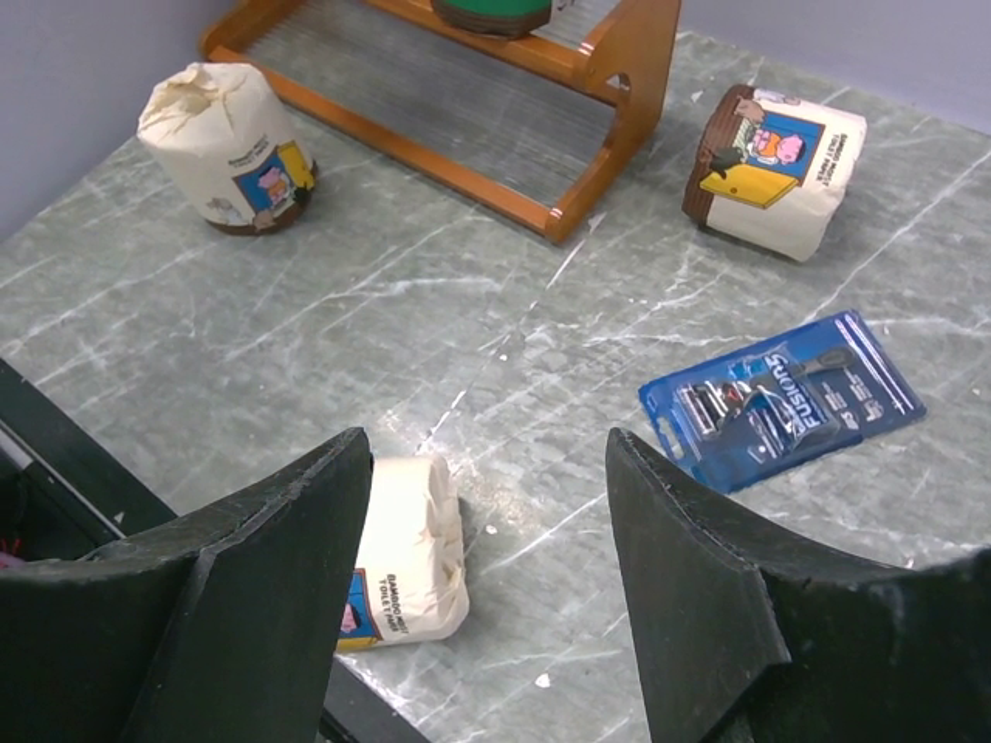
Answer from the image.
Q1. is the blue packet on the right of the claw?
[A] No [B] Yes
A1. [B]

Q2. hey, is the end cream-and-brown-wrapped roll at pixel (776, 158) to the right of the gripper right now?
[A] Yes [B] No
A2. [A]

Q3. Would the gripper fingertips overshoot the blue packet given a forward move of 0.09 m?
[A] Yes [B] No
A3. [B]

